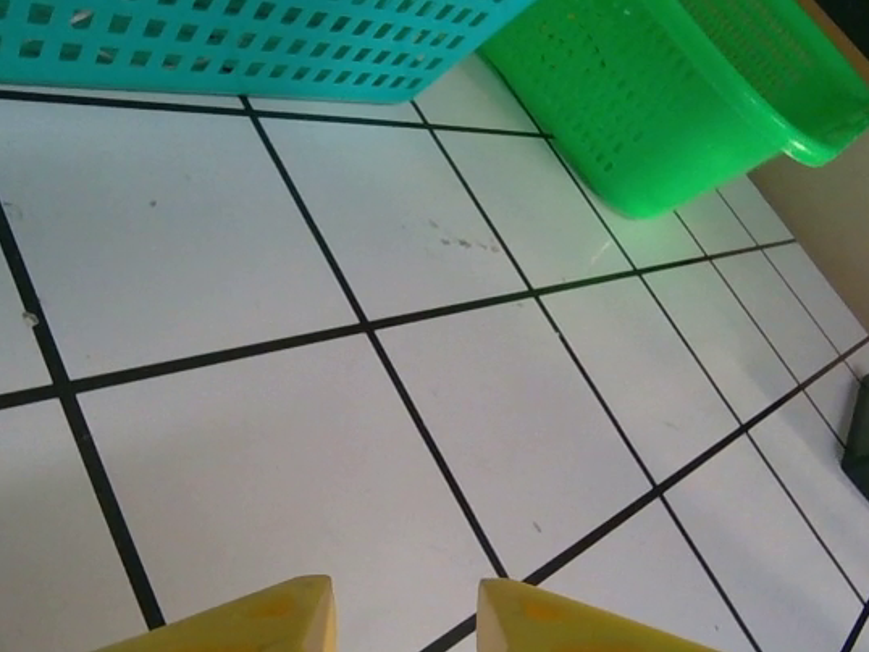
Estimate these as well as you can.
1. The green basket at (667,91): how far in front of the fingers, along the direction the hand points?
26.7 cm
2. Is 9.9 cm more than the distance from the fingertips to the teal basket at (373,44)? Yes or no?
no
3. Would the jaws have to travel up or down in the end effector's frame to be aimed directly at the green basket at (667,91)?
up
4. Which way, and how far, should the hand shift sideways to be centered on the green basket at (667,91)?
right by 12.9 cm
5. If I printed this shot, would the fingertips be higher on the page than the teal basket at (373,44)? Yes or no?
no
